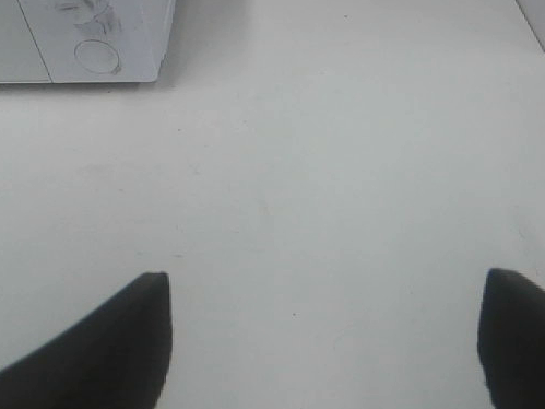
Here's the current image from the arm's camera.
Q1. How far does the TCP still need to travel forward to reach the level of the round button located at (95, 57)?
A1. 38.1 cm.

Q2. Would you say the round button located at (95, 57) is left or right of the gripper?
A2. Left.

